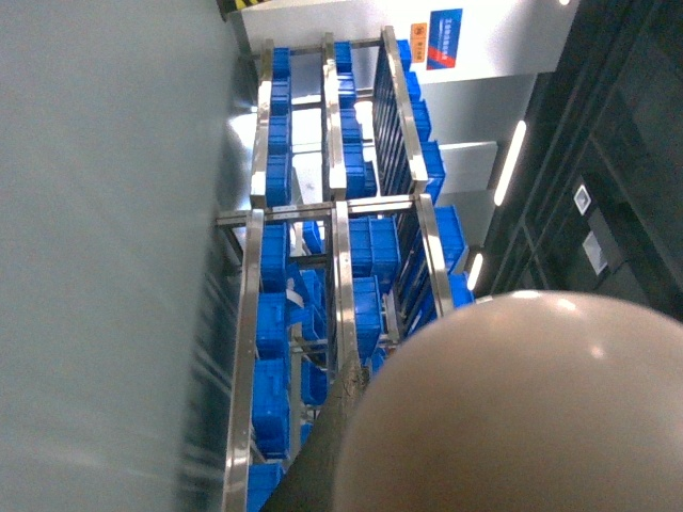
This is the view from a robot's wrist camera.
* **estimated depth of the point at x=540, y=431 (centimeters):** 6.4
* **sensor-to-point at x=536, y=342 distance (centimeters):** 7.3
* **distance from the point at x=470, y=466 to the point at x=444, y=368 (centimeters):** 1.6
* **measured distance the point at x=609, y=427 to the point at x=442, y=348 (centimeters):** 2.8
